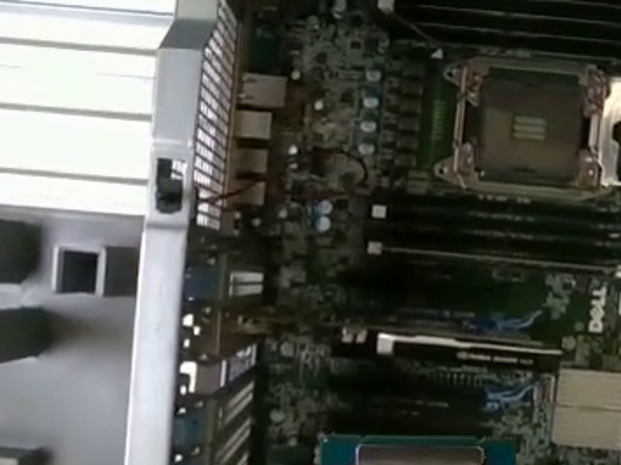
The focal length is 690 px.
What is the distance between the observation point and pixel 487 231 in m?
0.394

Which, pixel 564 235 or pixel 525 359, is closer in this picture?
pixel 525 359

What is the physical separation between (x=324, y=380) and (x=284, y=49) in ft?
0.632

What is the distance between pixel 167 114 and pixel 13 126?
230 millimetres

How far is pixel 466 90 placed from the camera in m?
0.399

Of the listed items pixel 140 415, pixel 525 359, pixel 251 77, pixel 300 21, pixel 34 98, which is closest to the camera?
pixel 140 415

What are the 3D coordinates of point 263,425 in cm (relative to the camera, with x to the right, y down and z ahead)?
(-2.8, 11.4, 40.0)

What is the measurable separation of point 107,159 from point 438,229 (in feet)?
0.680

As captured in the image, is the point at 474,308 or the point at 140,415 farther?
the point at 474,308

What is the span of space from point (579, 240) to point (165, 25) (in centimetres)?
28.0

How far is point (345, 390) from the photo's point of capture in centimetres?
39.7

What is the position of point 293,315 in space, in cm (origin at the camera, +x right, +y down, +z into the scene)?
(-0.9, 4.6, 38.4)

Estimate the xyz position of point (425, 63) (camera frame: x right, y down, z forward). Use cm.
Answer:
(6.7, -9.6, 40.6)

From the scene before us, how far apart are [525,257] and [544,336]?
0.155ft

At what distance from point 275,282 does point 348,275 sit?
4.3 centimetres

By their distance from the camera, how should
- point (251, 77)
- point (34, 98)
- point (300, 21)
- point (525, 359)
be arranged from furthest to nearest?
1. point (34, 98)
2. point (300, 21)
3. point (251, 77)
4. point (525, 359)

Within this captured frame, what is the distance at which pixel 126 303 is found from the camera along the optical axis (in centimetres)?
43.1

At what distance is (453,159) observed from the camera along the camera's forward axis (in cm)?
39.8

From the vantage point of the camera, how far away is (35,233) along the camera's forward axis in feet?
1.445

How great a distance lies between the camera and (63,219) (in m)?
0.440

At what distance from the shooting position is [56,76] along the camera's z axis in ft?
1.474

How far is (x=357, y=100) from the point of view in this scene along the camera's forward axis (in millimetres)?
408

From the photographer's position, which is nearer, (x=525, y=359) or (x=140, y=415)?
(x=140, y=415)
